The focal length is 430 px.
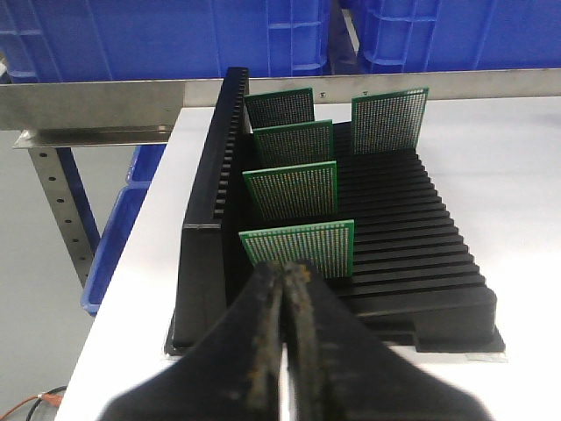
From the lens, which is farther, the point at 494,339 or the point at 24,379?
the point at 24,379

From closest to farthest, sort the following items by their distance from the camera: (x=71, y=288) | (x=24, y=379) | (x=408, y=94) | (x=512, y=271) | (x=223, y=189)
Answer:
(x=223, y=189) < (x=512, y=271) < (x=408, y=94) < (x=24, y=379) < (x=71, y=288)

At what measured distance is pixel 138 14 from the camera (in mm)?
509

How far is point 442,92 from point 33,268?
1.332 m

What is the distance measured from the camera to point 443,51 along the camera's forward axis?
550 mm

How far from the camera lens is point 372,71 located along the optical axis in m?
0.567

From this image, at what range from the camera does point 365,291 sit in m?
0.270

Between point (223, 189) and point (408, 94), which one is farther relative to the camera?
point (408, 94)

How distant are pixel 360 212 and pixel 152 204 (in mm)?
193

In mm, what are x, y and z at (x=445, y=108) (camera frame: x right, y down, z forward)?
(211, -106, 554)

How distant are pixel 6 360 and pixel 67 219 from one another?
1.761 ft

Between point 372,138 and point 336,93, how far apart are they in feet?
0.666

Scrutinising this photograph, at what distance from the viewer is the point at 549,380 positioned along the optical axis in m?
0.249

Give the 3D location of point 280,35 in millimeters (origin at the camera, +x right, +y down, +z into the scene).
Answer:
(0, -192, 532)

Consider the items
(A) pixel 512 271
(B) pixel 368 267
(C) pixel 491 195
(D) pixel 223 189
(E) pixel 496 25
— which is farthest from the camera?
(E) pixel 496 25

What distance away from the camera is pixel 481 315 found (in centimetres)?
25.6

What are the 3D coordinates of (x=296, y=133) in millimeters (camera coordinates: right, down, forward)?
(12, -44, 331)

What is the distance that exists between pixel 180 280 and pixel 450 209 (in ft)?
0.841

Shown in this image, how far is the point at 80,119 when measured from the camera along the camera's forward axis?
0.592m

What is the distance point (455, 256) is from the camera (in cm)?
28.5

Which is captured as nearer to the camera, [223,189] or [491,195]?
[223,189]

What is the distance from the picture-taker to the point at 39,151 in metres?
0.748

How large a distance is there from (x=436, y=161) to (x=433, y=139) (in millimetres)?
50
